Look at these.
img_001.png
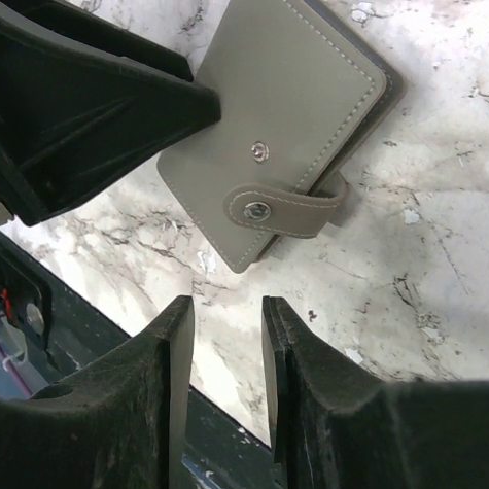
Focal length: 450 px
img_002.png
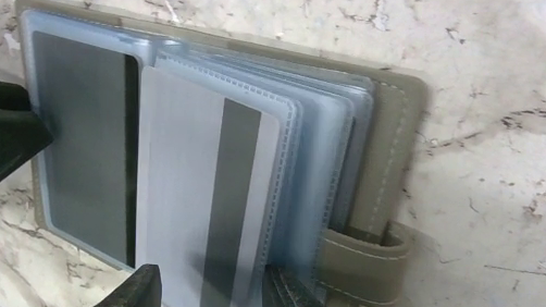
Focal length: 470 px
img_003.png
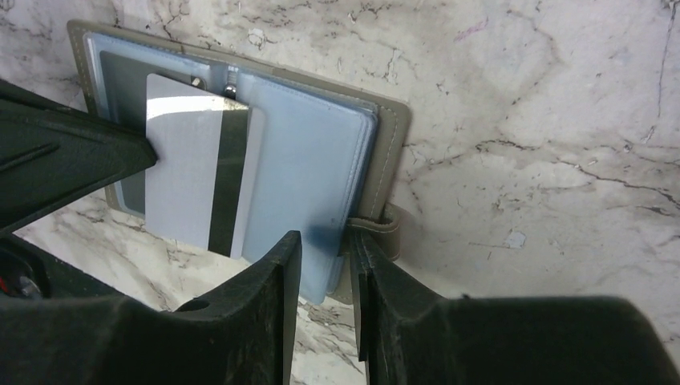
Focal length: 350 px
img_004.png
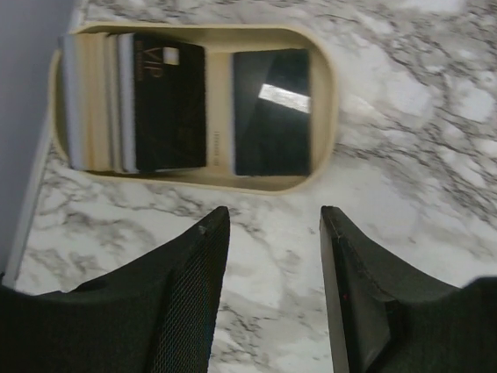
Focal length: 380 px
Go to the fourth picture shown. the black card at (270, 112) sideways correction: left 0.3 inches
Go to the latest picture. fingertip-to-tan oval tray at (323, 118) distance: 4.8 inches
